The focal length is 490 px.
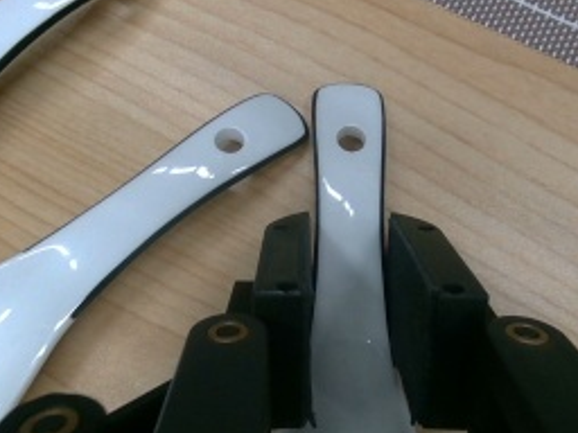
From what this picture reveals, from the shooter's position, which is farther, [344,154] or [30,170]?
[30,170]

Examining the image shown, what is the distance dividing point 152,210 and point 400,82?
7.1 cm

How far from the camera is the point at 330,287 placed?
0.091 meters

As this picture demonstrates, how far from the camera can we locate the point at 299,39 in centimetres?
13.3

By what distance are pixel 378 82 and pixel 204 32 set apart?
4.8 cm

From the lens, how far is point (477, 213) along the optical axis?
0.118 m

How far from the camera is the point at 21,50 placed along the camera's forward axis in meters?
0.120

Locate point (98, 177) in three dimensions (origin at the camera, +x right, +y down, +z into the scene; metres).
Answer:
(-0.046, -0.010, 0.121)

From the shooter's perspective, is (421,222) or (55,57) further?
(55,57)

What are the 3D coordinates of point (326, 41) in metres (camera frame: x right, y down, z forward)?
(0.010, -0.047, 0.133)

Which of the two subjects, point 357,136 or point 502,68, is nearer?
point 357,136

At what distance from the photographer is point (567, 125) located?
0.125 metres

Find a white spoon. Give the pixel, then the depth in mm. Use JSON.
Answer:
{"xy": [346, 168], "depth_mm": 96}

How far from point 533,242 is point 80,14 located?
131 millimetres

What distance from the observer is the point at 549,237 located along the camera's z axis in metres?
0.116

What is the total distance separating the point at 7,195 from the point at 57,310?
1.43 inches

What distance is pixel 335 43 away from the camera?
133 millimetres

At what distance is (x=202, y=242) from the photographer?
0.116 metres
